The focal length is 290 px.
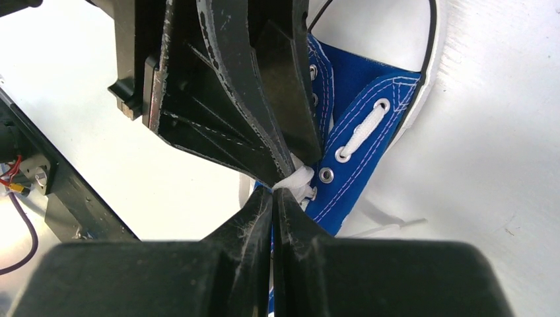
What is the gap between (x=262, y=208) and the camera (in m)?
0.116

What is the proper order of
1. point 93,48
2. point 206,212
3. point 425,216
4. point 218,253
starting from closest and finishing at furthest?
point 218,253 → point 425,216 → point 206,212 → point 93,48

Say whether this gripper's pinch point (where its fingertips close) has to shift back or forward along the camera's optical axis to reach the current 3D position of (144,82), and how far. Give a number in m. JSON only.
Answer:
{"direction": "back", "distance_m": 0.025}

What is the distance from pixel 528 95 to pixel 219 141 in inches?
6.92

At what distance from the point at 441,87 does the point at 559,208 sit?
0.096 m

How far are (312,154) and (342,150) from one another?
0.017 m

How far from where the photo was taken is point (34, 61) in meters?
0.389

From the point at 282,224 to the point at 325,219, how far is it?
83 mm

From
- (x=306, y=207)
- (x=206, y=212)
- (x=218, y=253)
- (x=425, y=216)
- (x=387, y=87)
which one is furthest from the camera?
(x=206, y=212)

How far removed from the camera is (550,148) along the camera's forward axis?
16.0cm

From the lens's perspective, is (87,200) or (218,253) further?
(87,200)

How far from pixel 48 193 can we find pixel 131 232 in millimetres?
185

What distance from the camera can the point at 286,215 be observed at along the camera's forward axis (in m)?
0.104

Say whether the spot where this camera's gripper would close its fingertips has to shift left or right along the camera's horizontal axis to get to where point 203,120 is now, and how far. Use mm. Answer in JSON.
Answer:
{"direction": "left", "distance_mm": 34}

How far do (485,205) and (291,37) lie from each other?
16.0cm

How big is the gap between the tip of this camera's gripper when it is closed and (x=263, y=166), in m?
0.014

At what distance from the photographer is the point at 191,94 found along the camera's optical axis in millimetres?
136

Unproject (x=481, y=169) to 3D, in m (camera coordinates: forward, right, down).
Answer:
(0.177, 0.128, 0.008)

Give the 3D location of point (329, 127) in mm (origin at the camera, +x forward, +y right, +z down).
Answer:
(173, 32, -18)

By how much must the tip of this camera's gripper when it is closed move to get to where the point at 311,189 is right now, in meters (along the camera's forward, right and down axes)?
(0.022, 0.023, 0.001)

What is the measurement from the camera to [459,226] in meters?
0.188

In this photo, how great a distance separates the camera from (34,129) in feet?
1.379

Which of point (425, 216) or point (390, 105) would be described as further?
point (425, 216)

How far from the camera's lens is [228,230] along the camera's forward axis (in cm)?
8.9

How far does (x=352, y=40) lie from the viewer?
158 mm

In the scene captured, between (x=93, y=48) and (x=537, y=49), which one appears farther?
(x=93, y=48)

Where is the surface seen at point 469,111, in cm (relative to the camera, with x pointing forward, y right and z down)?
(17.4, 11.8, -2.8)
